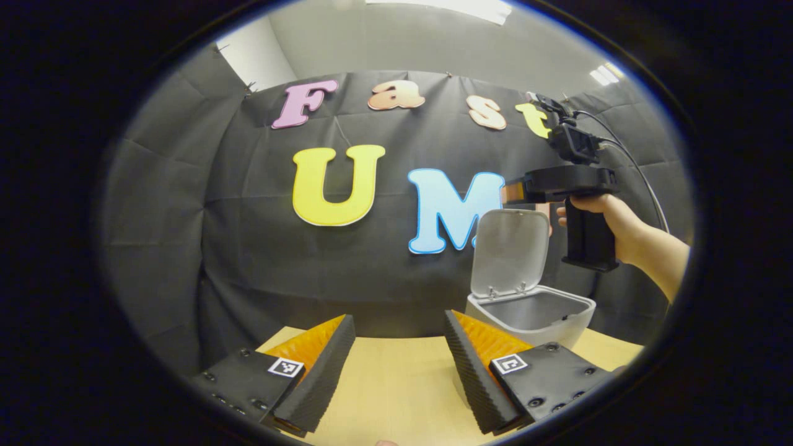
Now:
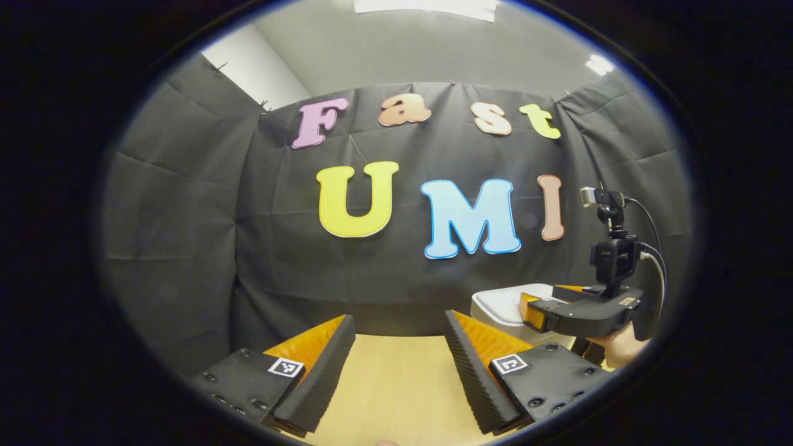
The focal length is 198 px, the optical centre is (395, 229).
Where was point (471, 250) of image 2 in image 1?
[459, 246]
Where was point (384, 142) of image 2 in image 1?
[371, 126]
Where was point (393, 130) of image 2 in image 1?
[382, 114]
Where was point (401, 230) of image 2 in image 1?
[383, 221]
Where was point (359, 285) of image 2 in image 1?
[334, 281]
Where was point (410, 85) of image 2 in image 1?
[405, 73]
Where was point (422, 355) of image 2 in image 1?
[406, 357]
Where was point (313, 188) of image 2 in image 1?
[288, 170]
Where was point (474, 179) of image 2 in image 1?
[466, 171]
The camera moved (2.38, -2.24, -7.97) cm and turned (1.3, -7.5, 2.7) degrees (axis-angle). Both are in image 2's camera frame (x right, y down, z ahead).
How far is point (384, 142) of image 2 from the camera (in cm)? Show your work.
Match in image 1: (371, 126)
Lens distortion: too large to triangulate
Estimated depth ≈ 79.3 cm
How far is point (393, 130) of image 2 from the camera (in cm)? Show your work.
Match in image 1: (382, 114)
Lens distortion: too large to triangulate
Estimated depth ≈ 79.4 cm
